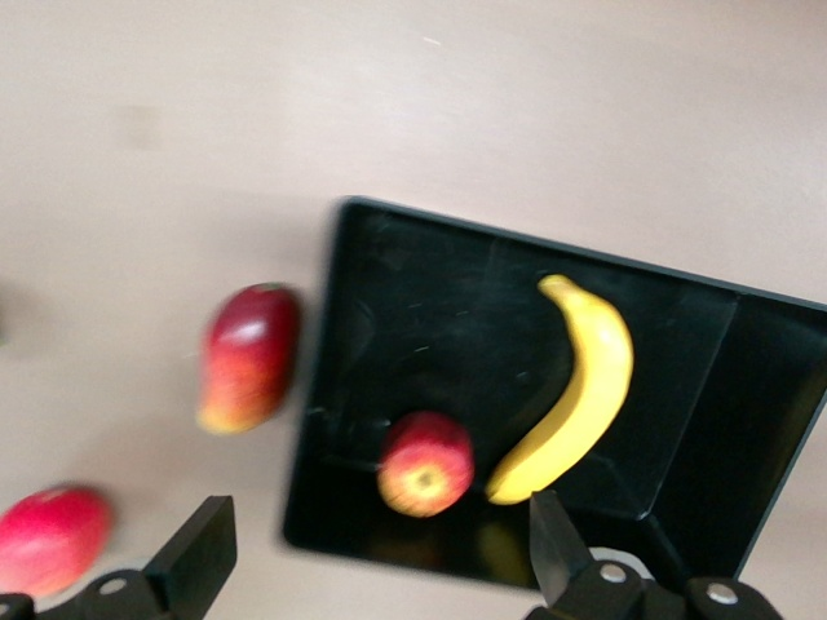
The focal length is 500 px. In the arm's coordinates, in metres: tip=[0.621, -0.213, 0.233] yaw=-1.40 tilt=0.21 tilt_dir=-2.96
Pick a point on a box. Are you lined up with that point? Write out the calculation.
Box: at (427, 323)
Going straight down, the gripper lands at: (403, 305)
Offset right in the image ≈ 0.018 m
Offset up in the image ≈ -0.015 m
Image right, in the arm's axes = (cos(yaw), sin(yaw)) = (cos(-1.40), sin(-1.40)) = (0.170, -0.985)
Image up, in the arm's axes = (-sin(yaw), cos(yaw)) = (0.985, 0.170)
Move = offset right * image right + offset up * image up = 0.018 * (0.170, -0.985) + (-0.015) * (0.985, 0.170) = (-0.012, -0.020) m
Goal = tip + move = (0.621, -0.213) + (-0.012, -0.020) = (0.609, -0.233) m
Length of the move = sqrt((-0.012)^2 + (-0.020)^2) = 0.023 m
Lined up (within 0.02 m)? 0.023 >= 0.02, so no
